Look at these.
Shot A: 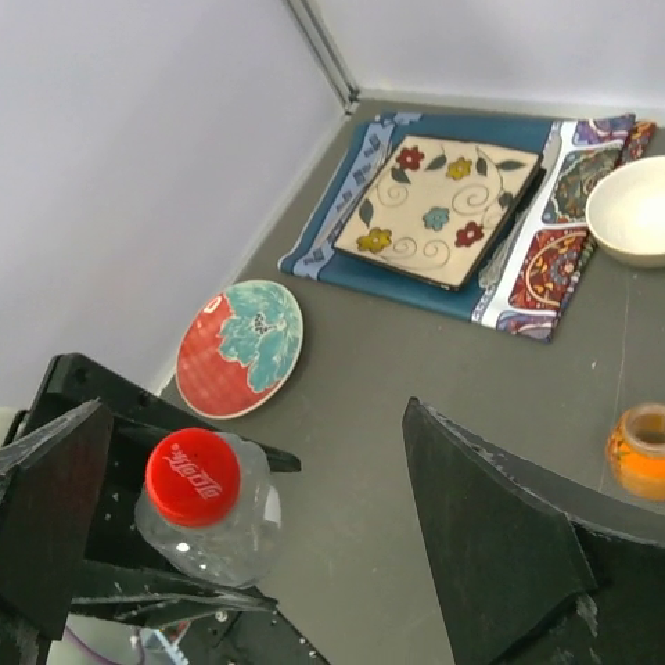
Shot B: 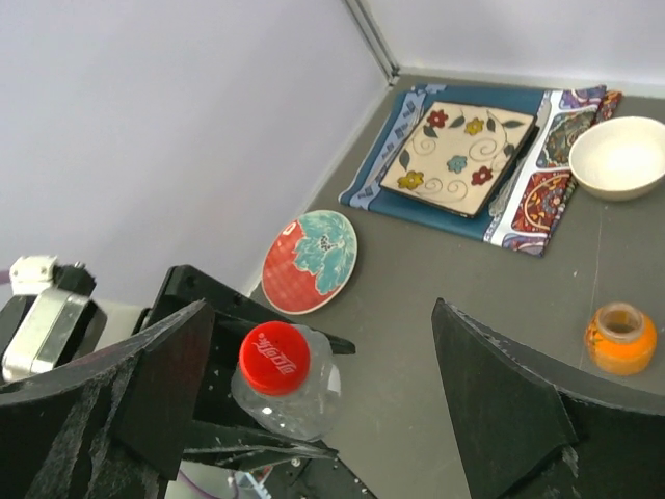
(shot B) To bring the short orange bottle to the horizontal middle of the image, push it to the left.
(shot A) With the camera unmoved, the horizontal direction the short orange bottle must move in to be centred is left.
